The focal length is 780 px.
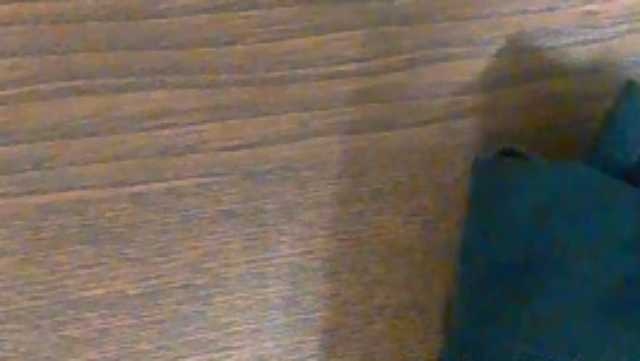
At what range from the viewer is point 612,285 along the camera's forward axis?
0.587 ft

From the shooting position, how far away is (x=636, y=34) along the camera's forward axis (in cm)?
23.0

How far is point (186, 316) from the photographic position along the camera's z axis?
0.192 m

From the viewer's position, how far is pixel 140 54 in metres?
0.186

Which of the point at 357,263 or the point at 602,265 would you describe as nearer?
the point at 602,265

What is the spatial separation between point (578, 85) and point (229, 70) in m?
0.097

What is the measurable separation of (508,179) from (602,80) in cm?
6.1

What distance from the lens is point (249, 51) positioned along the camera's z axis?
195mm

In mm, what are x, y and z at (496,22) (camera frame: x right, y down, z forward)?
(46, -41, 216)

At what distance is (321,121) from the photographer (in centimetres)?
20.2

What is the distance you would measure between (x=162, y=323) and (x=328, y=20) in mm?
86

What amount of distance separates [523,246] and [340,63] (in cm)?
6.4

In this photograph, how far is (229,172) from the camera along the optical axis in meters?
0.195

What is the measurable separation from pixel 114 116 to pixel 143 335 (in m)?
0.054

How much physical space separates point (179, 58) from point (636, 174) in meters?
0.113

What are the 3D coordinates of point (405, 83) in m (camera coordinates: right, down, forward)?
(0.021, -0.025, 0.209)

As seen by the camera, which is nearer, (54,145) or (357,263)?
(54,145)

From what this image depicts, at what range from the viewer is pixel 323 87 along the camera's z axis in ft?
0.661

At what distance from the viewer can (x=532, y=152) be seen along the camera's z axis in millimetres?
221

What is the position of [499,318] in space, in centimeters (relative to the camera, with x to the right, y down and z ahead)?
(4.1, 3.2, 18.2)

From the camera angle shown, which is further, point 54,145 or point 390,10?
point 390,10
